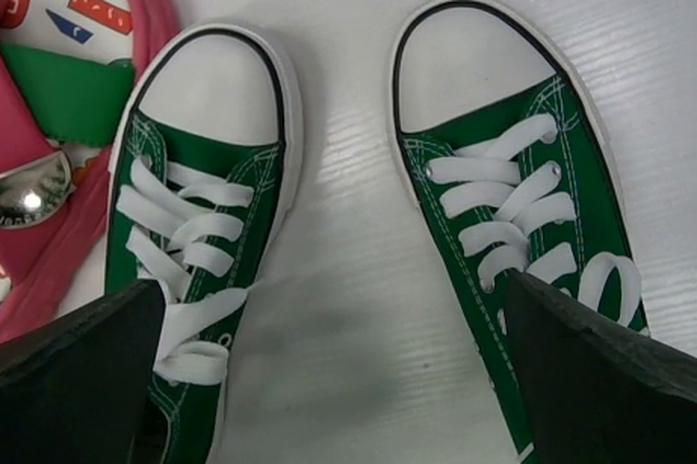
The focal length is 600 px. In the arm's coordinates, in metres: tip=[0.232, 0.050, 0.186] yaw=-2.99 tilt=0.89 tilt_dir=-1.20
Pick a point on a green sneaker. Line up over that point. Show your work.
Green sneaker: at (505, 162)
Spot straight below the gripper: (428, 243)
Gap right in the picture ≈ 0.040 m
Gap up in the picture ≈ 0.038 m
Picture right, in the arm's axes = (cos(yaw), sin(yaw)) = (cos(-2.99), sin(-2.99)) = (-0.989, -0.151)
Picture up, in the arm's axes = (-sin(yaw), cos(yaw)) = (0.151, -0.989)
Move = gap right × picture right + gap up × picture up = 0.040 × (-0.989, -0.151) + 0.038 × (0.151, -0.989) = (-0.034, -0.044) m
Target = tip + move = (0.232, 0.050) + (-0.034, -0.044) = (0.198, 0.006) m
Distance to move = √((-0.034)² + (-0.044)²) = 0.056 m
Lined up to begin with (within 0.02 m)? 0.056 ≥ 0.02, so no
